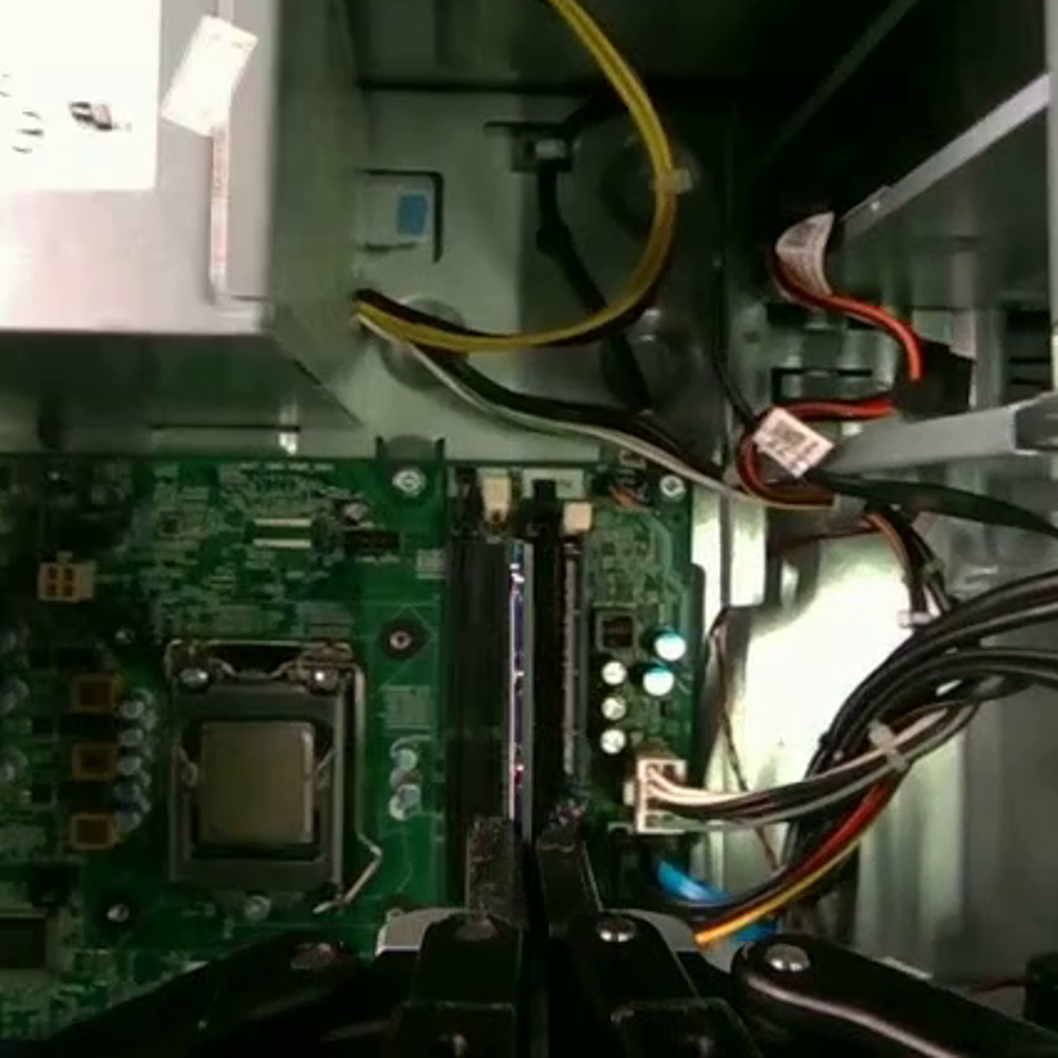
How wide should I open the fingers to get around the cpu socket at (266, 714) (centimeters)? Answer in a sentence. The true width of the cpu socket at (266, 714) is 4.8 centimeters.
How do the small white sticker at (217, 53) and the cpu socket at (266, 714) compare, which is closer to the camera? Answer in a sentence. In the depth comparison of the small white sticker at (217, 53) and the cpu socket at (266, 714), the closer one is the small white sticker.
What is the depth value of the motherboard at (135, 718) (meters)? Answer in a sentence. The range from the camera to the motherboard at (135, 718) is 0.261 meters.
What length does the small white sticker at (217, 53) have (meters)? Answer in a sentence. The estimate for the length of the small white sticker at (217, 53) is 0.015 meters.
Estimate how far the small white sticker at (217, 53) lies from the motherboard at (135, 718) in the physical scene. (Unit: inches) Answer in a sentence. The actual distance between the motherboard at (135, 718) and the small white sticker at (217, 53) is close to 7.3 inches.
